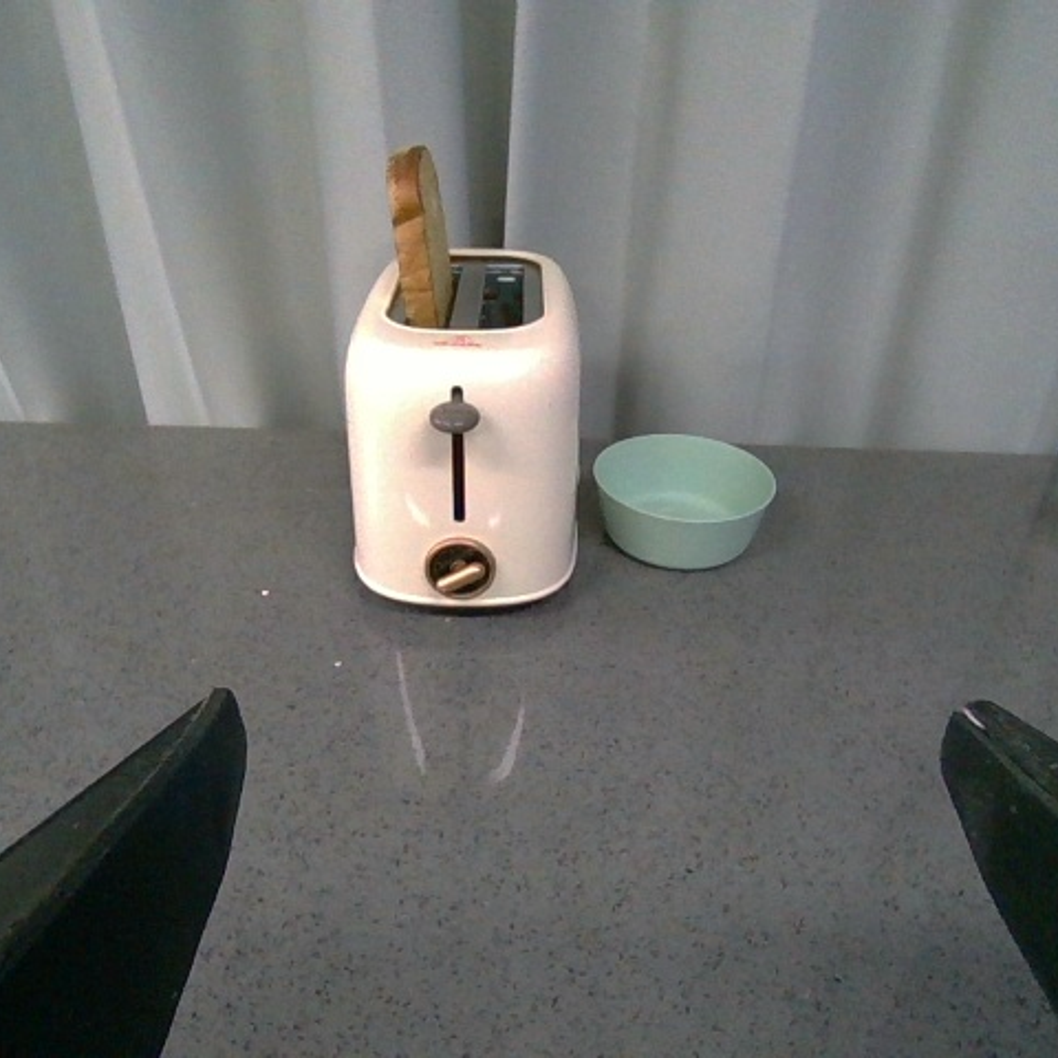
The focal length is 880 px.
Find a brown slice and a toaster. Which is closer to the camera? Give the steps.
Brown slice: at (417, 219), depth ≈ 47.8 cm
Toaster: at (461, 413), depth ≈ 42.9 cm
Compare the depths: 42.9 < 47.8
Answer: toaster
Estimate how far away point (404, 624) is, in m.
0.520
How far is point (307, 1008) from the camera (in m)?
0.318
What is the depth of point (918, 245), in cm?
65.6
